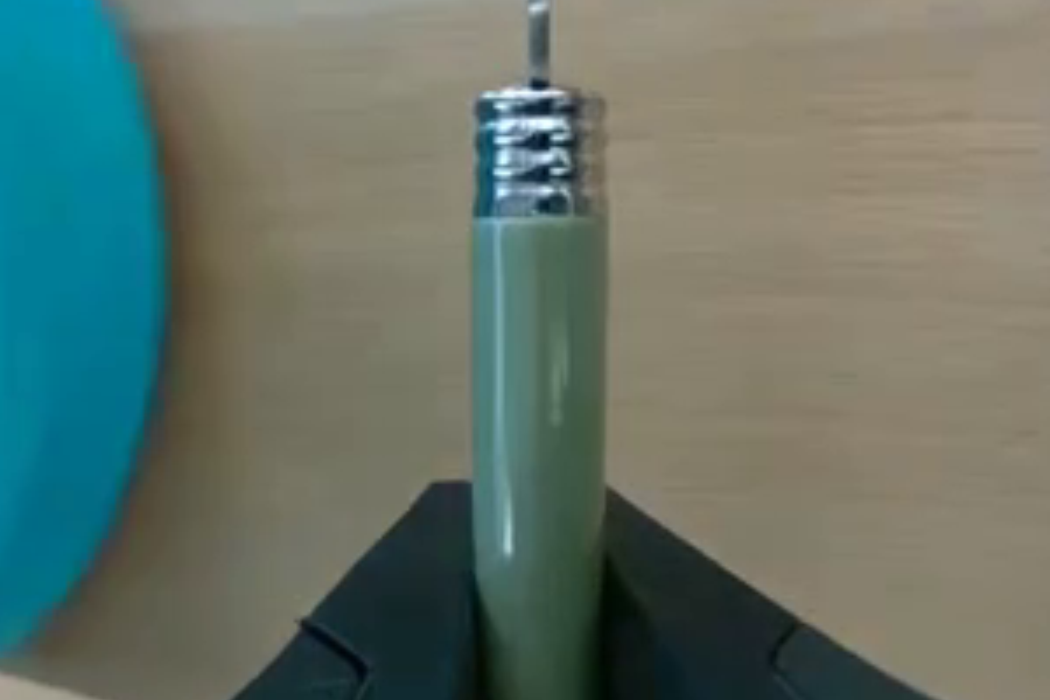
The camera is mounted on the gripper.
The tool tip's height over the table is 1.4 in.
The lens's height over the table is 5.3 in.
